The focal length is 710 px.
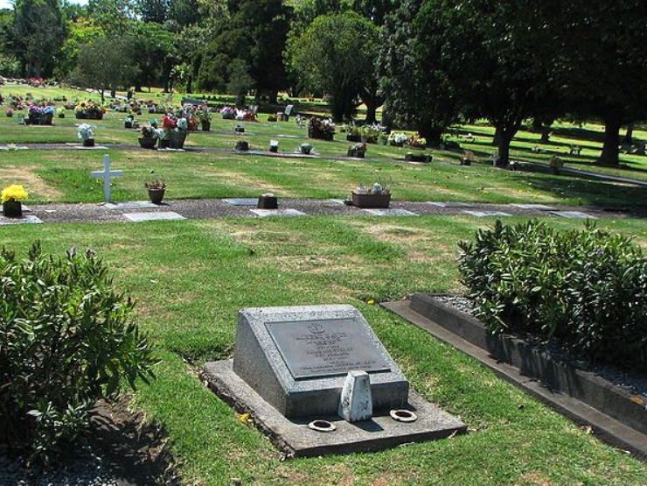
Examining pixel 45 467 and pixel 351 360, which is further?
pixel 351 360

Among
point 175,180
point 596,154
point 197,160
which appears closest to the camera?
point 175,180

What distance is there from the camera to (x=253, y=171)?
21.5 meters

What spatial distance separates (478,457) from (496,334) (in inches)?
88.0

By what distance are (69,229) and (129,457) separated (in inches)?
297

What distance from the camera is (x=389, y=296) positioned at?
9.13 m

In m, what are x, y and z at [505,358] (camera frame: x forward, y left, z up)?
(7.11, -1.82, -1.15)

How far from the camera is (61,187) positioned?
54.4ft

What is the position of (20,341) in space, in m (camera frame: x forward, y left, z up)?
(4.28, 1.82, -0.59)

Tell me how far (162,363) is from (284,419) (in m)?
1.46

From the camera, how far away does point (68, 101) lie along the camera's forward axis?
5683 cm

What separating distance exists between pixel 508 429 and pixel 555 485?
2.83ft

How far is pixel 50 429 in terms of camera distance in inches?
170

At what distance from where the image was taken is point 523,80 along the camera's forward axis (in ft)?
97.3

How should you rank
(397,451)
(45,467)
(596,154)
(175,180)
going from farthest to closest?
(596,154) → (175,180) → (397,451) → (45,467)

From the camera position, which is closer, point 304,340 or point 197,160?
point 304,340

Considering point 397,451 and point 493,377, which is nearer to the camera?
point 397,451

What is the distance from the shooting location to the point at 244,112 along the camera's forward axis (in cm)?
5030

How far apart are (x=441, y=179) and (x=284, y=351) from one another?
1736 centimetres

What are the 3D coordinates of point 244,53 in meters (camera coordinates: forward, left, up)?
(68.14, 7.56, 18.06)

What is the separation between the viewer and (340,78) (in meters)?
55.2

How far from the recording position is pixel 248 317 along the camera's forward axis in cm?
616

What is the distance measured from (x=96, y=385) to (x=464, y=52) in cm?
2913
